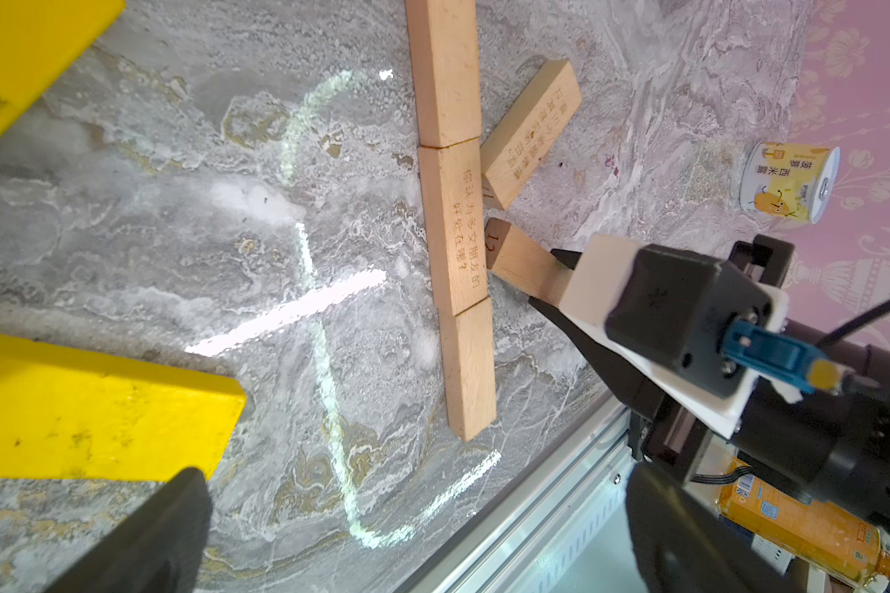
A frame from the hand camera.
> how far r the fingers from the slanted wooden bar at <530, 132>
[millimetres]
161
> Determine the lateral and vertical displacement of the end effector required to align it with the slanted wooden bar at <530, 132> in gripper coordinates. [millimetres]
right by 55, up by 37
